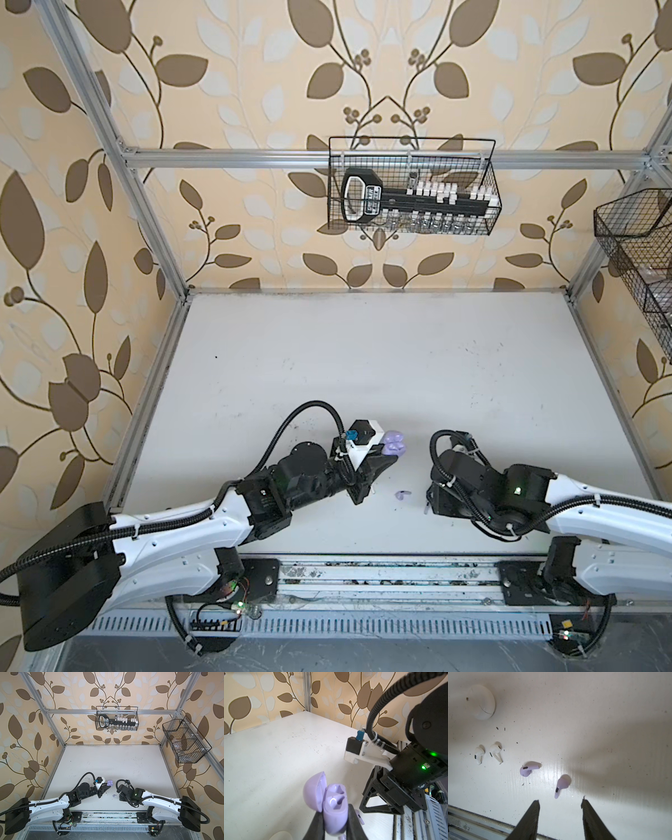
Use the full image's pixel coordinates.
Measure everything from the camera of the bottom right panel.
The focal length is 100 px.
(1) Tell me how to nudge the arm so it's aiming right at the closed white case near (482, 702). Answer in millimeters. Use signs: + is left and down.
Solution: [+115, -79]
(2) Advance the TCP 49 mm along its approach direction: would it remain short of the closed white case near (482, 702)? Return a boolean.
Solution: True
